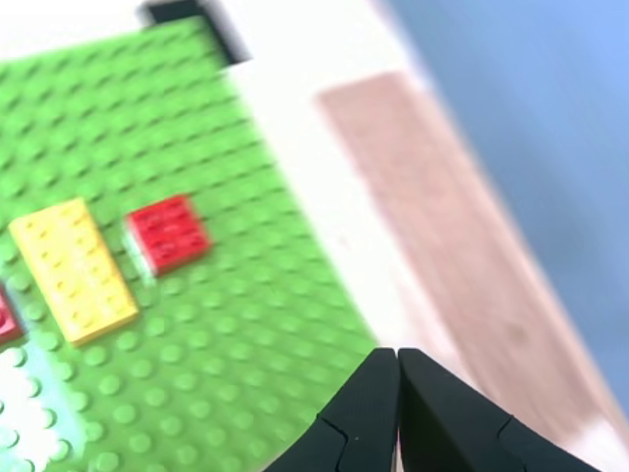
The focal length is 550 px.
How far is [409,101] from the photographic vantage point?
0.401 m

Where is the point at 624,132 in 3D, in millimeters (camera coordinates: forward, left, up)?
(816, -470, 158)

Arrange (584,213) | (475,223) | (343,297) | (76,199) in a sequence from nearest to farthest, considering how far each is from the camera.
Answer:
(76,199)
(343,297)
(475,223)
(584,213)

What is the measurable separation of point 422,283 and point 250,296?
0.113 meters

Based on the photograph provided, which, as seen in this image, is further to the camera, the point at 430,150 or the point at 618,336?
the point at 618,336

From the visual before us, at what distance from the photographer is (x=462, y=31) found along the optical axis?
0.989 m

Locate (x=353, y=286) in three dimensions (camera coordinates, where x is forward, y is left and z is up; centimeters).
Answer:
(33.8, -2.4, -3.1)

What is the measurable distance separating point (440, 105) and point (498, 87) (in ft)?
2.093

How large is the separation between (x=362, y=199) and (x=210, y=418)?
164mm

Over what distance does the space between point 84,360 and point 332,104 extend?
0.221 metres

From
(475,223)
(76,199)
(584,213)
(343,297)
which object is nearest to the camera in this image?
(76,199)

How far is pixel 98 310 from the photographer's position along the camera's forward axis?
27.1 cm

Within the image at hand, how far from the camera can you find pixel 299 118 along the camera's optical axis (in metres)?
0.367

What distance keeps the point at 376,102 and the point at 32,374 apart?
269 mm

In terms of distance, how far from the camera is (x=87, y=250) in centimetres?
27.6

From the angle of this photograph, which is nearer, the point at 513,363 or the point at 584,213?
the point at 513,363

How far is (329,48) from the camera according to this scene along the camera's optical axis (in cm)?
39.5

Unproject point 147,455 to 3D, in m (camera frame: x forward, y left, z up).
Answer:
(0.272, 0.082, -0.109)

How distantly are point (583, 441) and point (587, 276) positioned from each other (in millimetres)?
707

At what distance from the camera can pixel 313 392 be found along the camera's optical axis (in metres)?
0.309

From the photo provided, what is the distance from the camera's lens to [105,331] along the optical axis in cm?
27.8

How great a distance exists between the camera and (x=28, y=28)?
33.3cm

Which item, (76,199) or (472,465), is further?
(76,199)
